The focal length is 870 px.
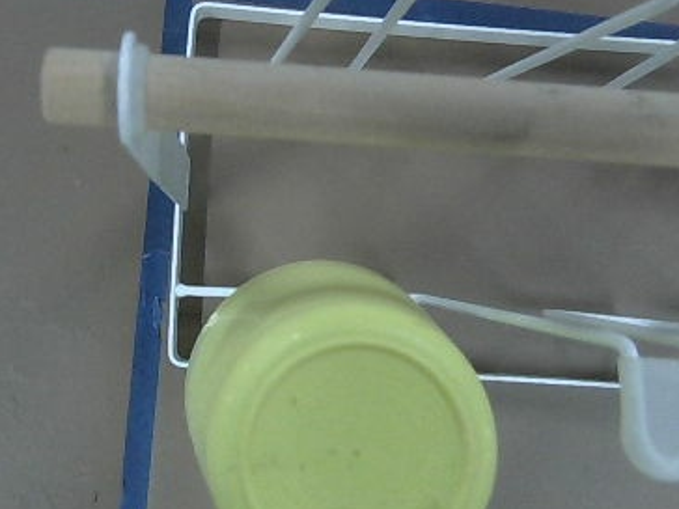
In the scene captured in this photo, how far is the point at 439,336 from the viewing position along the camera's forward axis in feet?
0.563

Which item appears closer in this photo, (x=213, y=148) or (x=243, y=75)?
(x=243, y=75)

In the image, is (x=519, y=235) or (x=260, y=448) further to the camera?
(x=519, y=235)

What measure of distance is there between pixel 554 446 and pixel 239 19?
0.655 feet

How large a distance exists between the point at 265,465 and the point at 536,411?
0.191 meters

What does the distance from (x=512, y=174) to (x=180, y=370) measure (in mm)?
145

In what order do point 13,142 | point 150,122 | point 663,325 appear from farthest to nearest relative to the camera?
point 663,325
point 13,142
point 150,122

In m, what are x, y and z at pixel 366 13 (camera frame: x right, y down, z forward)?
(0.010, -0.091, 0.328)

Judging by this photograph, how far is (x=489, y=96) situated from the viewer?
153mm

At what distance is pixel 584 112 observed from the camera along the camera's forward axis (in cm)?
15.5

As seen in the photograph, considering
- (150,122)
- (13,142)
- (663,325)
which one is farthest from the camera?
(663,325)

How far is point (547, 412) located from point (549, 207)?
0.078m

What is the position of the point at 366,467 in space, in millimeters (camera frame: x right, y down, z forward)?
(5, 40, 165)

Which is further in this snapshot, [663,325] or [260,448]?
[663,325]

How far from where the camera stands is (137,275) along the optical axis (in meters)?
0.318

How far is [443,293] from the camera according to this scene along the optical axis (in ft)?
1.076

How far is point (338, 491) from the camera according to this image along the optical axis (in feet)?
0.540

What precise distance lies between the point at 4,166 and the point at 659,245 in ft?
0.814

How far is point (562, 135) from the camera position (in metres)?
0.155

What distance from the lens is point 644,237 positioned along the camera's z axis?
33.7cm

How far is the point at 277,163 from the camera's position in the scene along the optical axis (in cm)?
32.3

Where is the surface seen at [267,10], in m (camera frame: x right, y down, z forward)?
(-0.027, -0.091, 0.321)

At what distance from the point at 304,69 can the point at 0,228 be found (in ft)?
0.660
